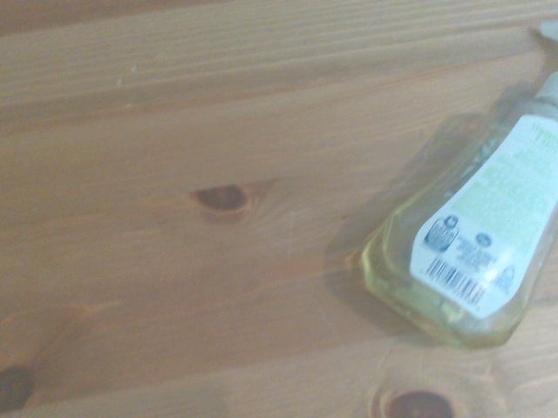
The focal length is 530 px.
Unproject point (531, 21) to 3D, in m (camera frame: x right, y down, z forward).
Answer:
(0.144, -0.110, 0.299)

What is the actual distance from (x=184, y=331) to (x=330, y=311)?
0.07m

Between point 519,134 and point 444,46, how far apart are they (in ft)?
0.21

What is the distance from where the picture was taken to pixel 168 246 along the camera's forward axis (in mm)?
263

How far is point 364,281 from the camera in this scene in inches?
10.39

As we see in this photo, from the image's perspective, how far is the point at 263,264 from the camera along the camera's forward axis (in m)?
0.26

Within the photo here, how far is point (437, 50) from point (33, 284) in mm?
243

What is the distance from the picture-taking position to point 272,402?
0.25m

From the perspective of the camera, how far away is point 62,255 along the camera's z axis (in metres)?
0.26

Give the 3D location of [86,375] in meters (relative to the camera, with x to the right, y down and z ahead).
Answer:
(-0.089, 0.075, 0.249)

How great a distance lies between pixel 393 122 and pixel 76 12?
18.1 centimetres

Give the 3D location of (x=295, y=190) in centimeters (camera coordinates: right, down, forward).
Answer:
(1.0, -1.3, 27.2)

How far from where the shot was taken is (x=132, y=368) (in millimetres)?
251

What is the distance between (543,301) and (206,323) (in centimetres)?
16.8

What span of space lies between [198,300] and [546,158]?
0.18 metres

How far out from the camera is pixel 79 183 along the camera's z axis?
0.27 meters

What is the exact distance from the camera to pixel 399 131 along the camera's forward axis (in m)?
0.28

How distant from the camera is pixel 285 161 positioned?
275mm
